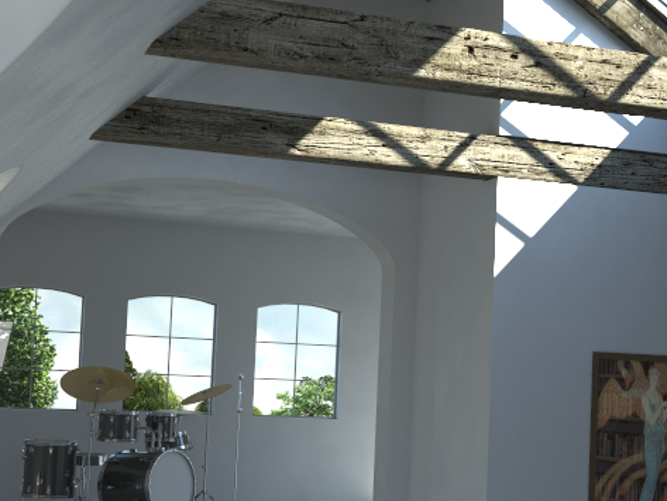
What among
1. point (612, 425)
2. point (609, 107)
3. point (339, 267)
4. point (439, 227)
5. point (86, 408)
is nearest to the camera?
point (609, 107)

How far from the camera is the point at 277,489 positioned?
13391 millimetres

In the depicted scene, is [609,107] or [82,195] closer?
[609,107]

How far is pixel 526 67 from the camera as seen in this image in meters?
5.33

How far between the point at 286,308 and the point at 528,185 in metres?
6.56

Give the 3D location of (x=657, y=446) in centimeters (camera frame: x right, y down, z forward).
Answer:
(199, 120, 756)

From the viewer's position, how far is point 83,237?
1303 cm

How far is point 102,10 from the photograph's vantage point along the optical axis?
3385 millimetres

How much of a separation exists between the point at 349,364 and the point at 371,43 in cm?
889

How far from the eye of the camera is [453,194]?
8.05 metres

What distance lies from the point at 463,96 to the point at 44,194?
270 cm

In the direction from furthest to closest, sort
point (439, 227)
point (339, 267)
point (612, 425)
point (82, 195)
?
point (339, 267) → point (82, 195) → point (439, 227) → point (612, 425)

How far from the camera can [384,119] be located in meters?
8.58

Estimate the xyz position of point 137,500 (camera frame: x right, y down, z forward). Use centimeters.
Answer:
(-166, 212, 1061)

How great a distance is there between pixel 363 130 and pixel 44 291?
263 inches

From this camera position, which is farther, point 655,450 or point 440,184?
point 440,184

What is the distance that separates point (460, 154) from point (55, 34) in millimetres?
4385

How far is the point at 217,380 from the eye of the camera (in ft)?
43.7

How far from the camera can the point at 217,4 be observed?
16.2 feet

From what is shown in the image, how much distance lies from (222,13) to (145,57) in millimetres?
427

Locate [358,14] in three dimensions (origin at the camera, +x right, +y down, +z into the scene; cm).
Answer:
(11, -95, 511)

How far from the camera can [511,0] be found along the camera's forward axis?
7522 mm

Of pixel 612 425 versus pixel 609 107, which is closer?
pixel 609 107
